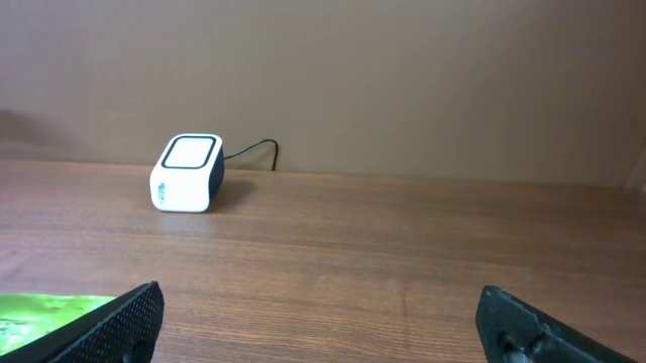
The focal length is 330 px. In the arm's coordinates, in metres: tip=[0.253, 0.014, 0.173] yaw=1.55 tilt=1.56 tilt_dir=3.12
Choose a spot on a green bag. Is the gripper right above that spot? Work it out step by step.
Green bag: at (40, 313)
Going straight down, the gripper lands: below the picture
Error right in the picture ≈ -0.269 m
Error up in the picture ≈ 0.157 m
Picture right, in the arm's axes = (cos(yaw), sin(yaw)) = (cos(1.55), sin(1.55)) = (0.021, 1.000)
Picture up, in the arm's axes = (-sin(yaw), cos(yaw)) = (-1.000, 0.021)
Move = error right × picture right + error up × picture up = -0.269 × (0.021, 1.000) + 0.157 × (-1.000, 0.021) = (-0.163, -0.266) m
New position = tip + move = (0.253, 0.014) + (-0.163, -0.266) = (0.090, -0.252) m
Distance to move = √((-0.163)² + (-0.266)²) = 0.312 m
Lined up (within 0.02 m)? 0.312 ≥ 0.02, so no
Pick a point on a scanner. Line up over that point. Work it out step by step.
Scanner: at (189, 174)
Going straight down, the gripper lands: below the picture
Error right in the picture ≈ -0.191 m
Error up in the picture ≈ 0.360 m
Picture right, in the arm's axes = (cos(yaw), sin(yaw)) = (cos(1.55), sin(1.55)) = (0.021, 1.000)
Picture up, in the arm's axes = (-sin(yaw), cos(yaw)) = (-1.000, 0.021)
Move = error right × picture right + error up × picture up = -0.191 × (0.021, 1.000) + 0.360 × (-1.000, 0.021) = (-0.364, -0.183) m
New position = tip + move = (0.253, 0.014) + (-0.364, -0.183) = (-0.111, -0.169) m
Distance to move = √((-0.364)² + (-0.183)²) = 0.407 m
Already lined up (within 0.02 m)? 0.407 ≥ 0.02, so no
